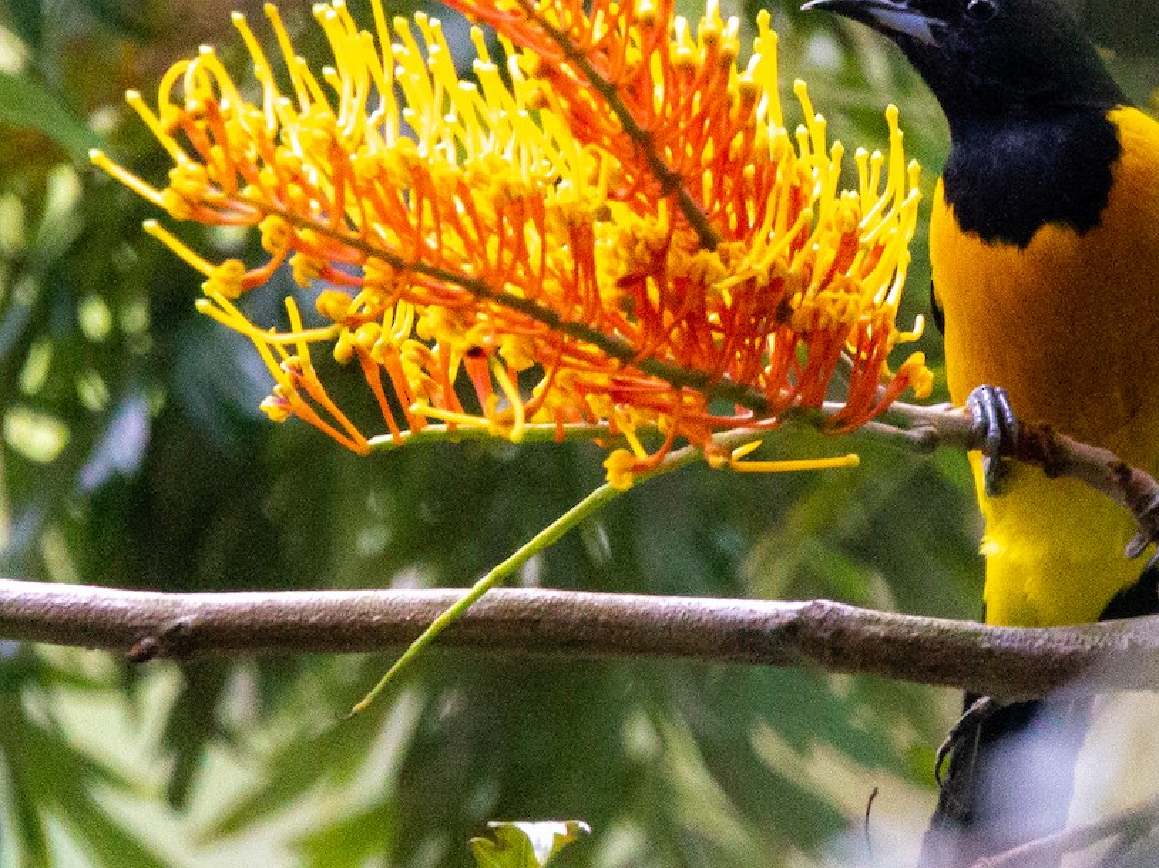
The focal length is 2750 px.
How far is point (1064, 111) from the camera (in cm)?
69.2
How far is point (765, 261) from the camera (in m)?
0.468
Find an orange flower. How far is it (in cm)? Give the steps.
Position in the image: (541, 185)
Edge pixels: (207, 49), (924, 363)
Span in pixels = sqrt((924 - 207)^2 + (363 - 49)^2) = 783 px
True span: about 13.5 cm
Depth = focal length * true span / span in pixels = 2750 * 13.5 / 783 = 47.4 cm
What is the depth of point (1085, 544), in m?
0.706
